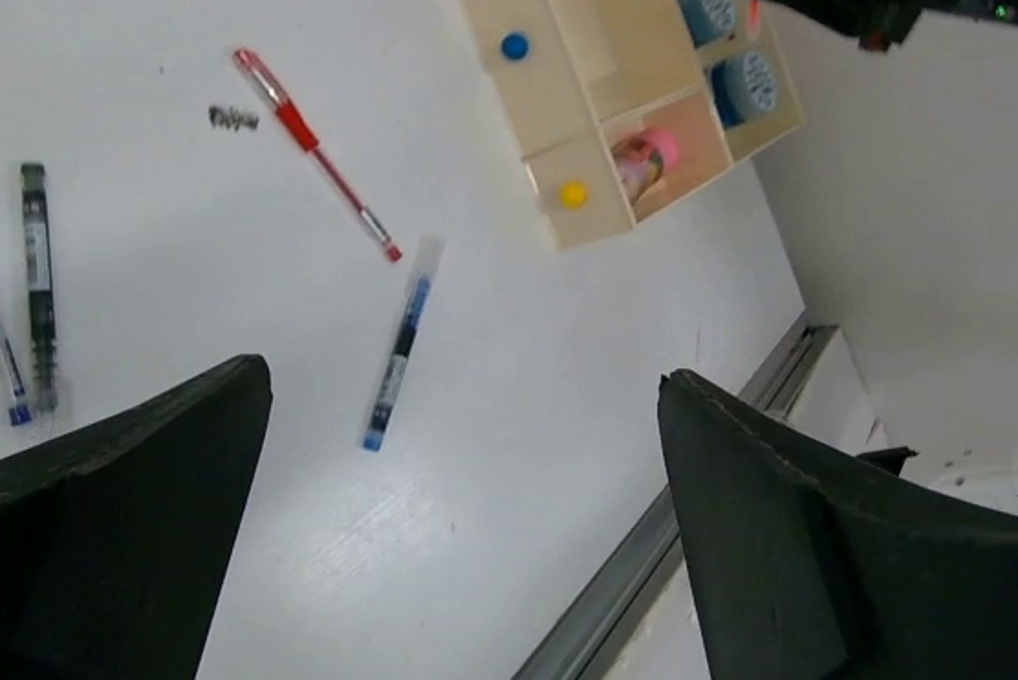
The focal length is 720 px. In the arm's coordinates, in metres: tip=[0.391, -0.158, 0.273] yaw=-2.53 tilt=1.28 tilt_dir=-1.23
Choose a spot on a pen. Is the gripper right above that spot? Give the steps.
Pen: at (246, 61)
Going straight down, the gripper lands at: (116, 450)
Gap right in the picture ≈ 0.031 m
Gap up in the picture ≈ 0.214 m
Picture right, in the arm's axes = (cos(yaw), sin(yaw)) = (cos(-2.53), sin(-2.53)) = (-0.819, -0.574)
Picture up, in the arm's axes = (-sin(yaw), cos(yaw)) = (0.574, -0.819)
Move = gap right × picture right + gap up × picture up = 0.031 × (-0.819, -0.574) + 0.214 × (0.574, -0.819) = (0.097, -0.193) m
Goal = tip + move = (0.391, -0.158) + (0.097, -0.193) = (0.488, -0.351) m
Length of the move = √(0.097² + (-0.193)²) = 0.216 m
Lined up (within 0.02 m)? 0.216 ≥ 0.02, so no
